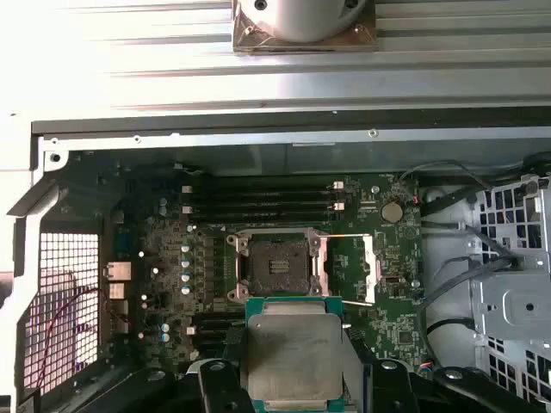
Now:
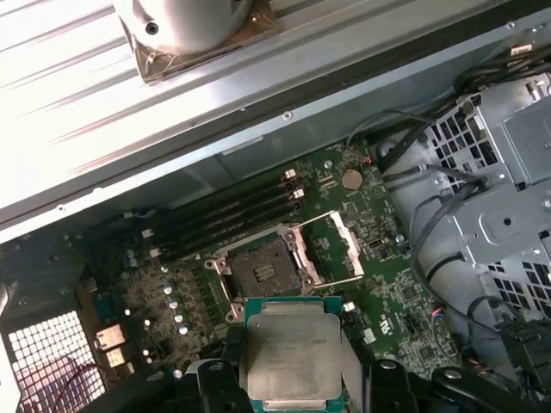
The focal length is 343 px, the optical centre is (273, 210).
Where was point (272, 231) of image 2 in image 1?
[300, 231]
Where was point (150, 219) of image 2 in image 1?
[194, 178]
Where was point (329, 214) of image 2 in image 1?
[361, 236]
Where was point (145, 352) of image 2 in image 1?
[144, 297]
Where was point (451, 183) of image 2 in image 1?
[483, 251]
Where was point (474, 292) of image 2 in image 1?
[465, 361]
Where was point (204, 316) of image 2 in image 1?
[208, 285]
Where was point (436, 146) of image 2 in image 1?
[483, 211]
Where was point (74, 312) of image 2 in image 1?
[96, 236]
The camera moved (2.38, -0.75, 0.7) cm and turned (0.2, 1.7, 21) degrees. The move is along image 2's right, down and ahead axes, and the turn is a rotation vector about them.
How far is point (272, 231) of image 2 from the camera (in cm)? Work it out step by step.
Same point in image 1: (300, 231)
Lens distortion: small
With the camera's turn undone = (300, 231) rotated by (-0.2, -1.7, -21) degrees = (296, 223)
Disparity in x = 296 - 272 = 24 px
Pixels from centre = 296 - 273 = 23 px
Depth = (focal length · move right - pixels from centre · move ahead) / disparity = (343 · 2.38 - 23 · 0.7) / 24 = (816.34 - 16.1) / 24 = 800.24 / 24 = 33.3 cm
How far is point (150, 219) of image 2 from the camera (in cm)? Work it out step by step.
Same point in image 1: (194, 178)
Lens distortion: small
With the camera's turn undone = (194, 178) rotated by (-0.2, -1.7, -21) degrees = (177, 211)
Disparity in x = 177 - 150 = 27 px
Pixels from centre = 177 - 273 = -96 px
Depth = (focal length · move right - pixels from centre · move ahead) / disparity = (343 · 2.38 - (-96) · 0.7) / 27 = (816.34 - (-67.2)) / 27 = 883.54 / 27 = 32.7 cm
